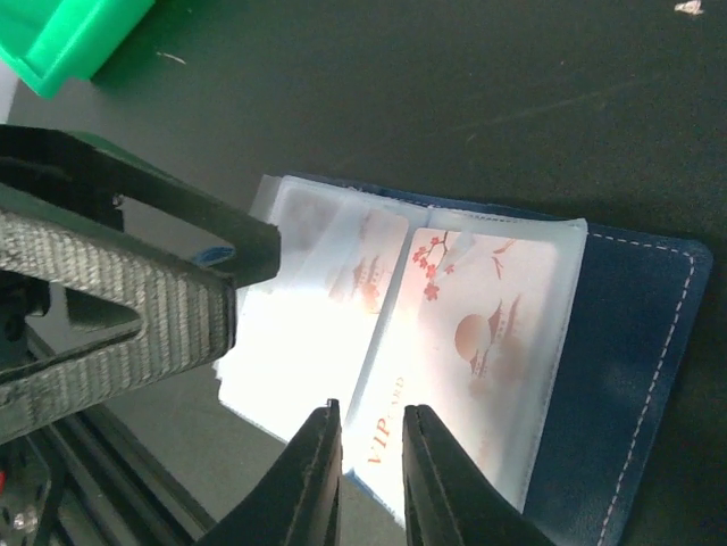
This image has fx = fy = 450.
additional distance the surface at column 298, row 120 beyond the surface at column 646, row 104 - 0.082 m
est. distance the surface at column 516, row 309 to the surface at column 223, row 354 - 0.072 m
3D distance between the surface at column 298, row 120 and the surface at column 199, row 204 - 0.086 m
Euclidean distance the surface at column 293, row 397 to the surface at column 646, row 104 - 0.144 m
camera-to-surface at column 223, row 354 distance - 0.087 m
